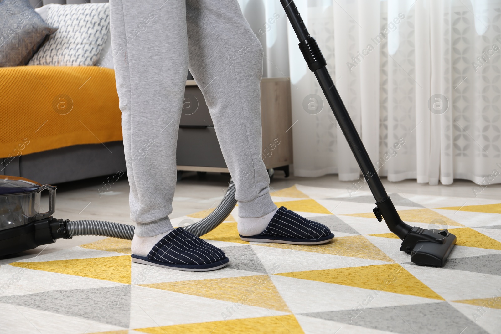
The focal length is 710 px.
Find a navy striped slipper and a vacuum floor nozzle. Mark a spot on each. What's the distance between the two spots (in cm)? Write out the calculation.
Navy striped slipper: pixel (184, 253), depth ~ 182.4 cm
Vacuum floor nozzle: pixel (428, 246), depth ~ 181.4 cm
Offset in the image plane ~ 62.2 cm
Depth offset = 182.4 - 181.4 = 1.0 cm
Total distance = sqrt(offset in the image plane**2 + depth offset**2) = sqrt(62.2**2 + 1.0**2) = 62.2 cm
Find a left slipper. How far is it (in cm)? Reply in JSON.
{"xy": [292, 230], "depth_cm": 199.5}
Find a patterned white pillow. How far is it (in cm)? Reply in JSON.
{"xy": [74, 35], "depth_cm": 351.4}
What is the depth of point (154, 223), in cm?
183.8
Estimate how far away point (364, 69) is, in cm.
312.6
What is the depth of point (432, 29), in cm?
294.1
